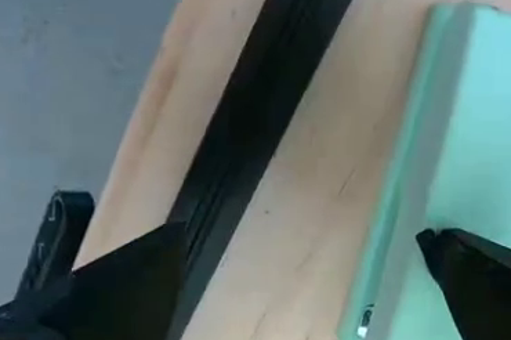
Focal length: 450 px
> Is it a move to the right to line the TCP up with the mint green box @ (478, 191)?
Yes.
> To point directly at the mint green box, which way does the arm need to shift in the wrist camera view, upward or downward?
up
